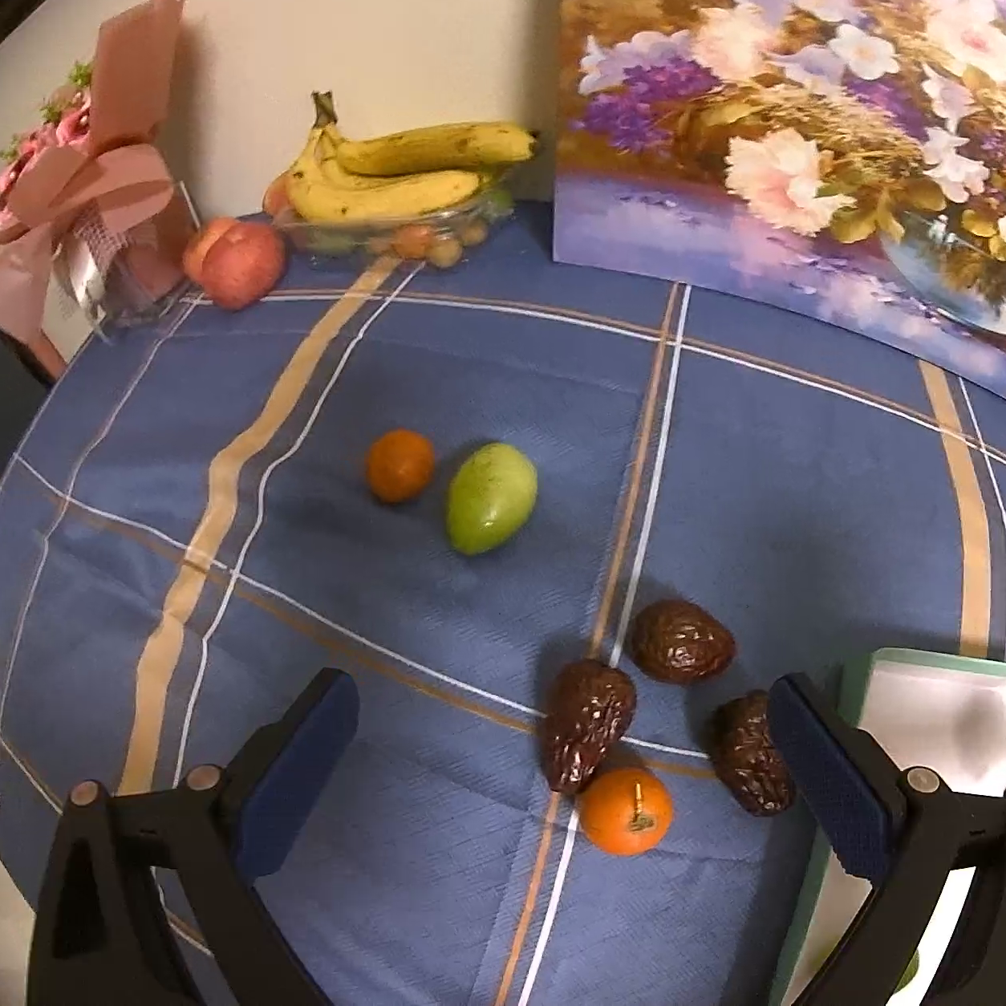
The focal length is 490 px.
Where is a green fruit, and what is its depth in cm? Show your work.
Location: (494, 486)
Endpoints: (449, 537), (527, 459)
Apparent size = √((527 − 449)² + (537 − 459)²) = 110 px
Real size ≈ 4.9 cm
Distance = focal length × real size ÷ apparent size = 490 × 4.9 ÷ 110 = 21.8 cm
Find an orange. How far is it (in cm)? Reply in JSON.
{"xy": [623, 808], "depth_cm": 15.3}
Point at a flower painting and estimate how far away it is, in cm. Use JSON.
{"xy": [882, 211], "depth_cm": 21.7}
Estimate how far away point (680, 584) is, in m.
0.217
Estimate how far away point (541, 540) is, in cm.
22.8
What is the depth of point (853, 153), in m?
0.195
